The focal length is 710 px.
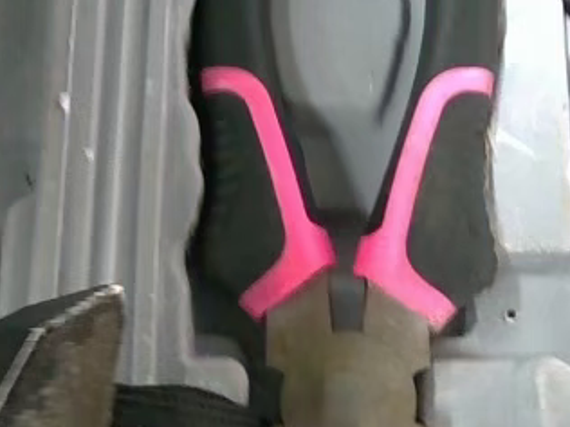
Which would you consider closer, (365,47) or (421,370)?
(421,370)

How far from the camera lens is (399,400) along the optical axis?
0.352ft

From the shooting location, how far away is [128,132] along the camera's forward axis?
11.6 cm

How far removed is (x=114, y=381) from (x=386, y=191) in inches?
2.04

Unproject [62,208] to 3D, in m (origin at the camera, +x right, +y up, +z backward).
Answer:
(-0.035, 0.001, -0.112)

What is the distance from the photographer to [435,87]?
119 millimetres

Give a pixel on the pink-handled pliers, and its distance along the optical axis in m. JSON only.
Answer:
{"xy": [293, 233], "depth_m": 0.114}

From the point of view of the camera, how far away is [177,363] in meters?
0.110

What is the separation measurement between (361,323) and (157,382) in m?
0.033

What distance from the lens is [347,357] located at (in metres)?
0.109

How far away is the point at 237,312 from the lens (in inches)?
4.62

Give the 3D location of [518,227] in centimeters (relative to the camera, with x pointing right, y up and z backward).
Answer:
(4.1, -0.3, -12.4)

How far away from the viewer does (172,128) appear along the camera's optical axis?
0.385ft

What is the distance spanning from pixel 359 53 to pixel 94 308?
0.073 metres

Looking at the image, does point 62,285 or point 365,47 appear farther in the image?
point 365,47

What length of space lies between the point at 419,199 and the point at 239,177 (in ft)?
0.097

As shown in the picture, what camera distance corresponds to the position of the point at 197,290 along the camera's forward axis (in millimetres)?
116
